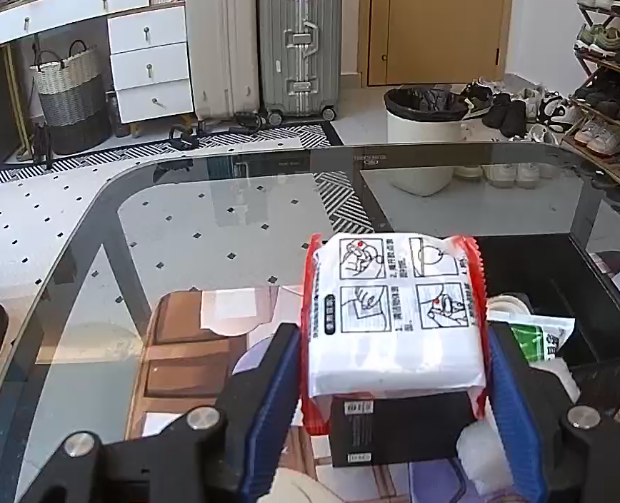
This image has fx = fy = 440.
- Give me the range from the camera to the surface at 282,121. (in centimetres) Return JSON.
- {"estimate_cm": 188.4}
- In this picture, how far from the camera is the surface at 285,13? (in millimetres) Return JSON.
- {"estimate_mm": 1597}
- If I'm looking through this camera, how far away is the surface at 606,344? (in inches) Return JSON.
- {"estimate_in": 8.6}
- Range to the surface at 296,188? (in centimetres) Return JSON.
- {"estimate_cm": 51.1}
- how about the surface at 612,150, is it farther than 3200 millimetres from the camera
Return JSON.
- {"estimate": false}
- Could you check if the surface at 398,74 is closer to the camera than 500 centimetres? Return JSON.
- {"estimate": true}
